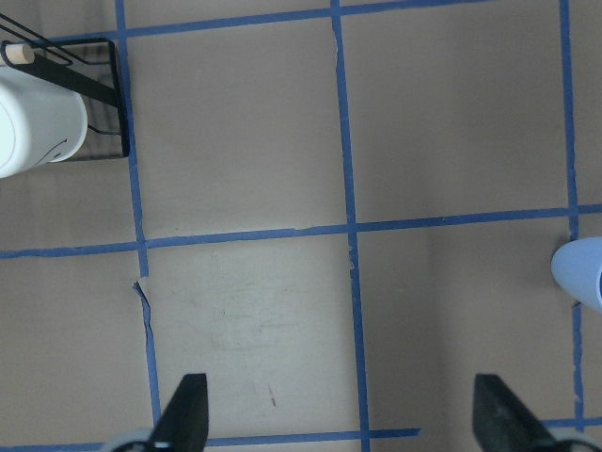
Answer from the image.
**Question:** distance camera pixel [315, 280]
Give it in millimeters.
**Answer:** ~492 mm.

**Question:** depth from camera for pixel [170, 87]
Give it in millimeters.
**Answer:** ~489 mm.

**Question:** What's the z-distance of pixel [472, 160] from the camera in millimeters?
**Answer:** ~477 mm.

**Question:** please estimate depth for pixel [389, 426]
Give it in millimeters.
**Answer:** ~497 mm.

**Question:** Checking: how far is pixel [22, 179] from my camera right now in millimeters?
**Answer:** ~501 mm.

**Question:** I'd like the distance from the camera to pixel [499, 131]. Give it in millimeters.
**Answer:** ~474 mm.

**Question:** Tell me the distance between the camera and pixel [418, 429]. Give it in millimeters.
**Answer:** ~496 mm.

